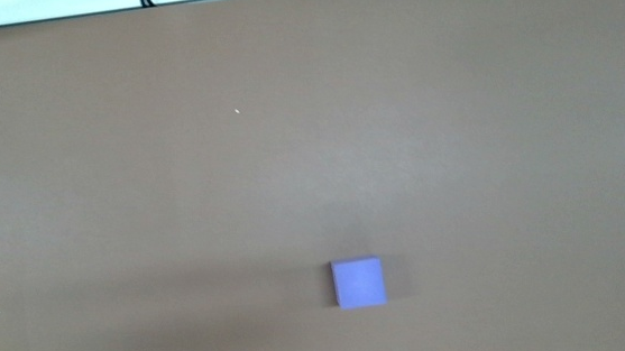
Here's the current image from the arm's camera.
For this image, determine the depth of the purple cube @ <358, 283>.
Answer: 0.564 metres
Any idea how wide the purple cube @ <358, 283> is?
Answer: 0.068 metres
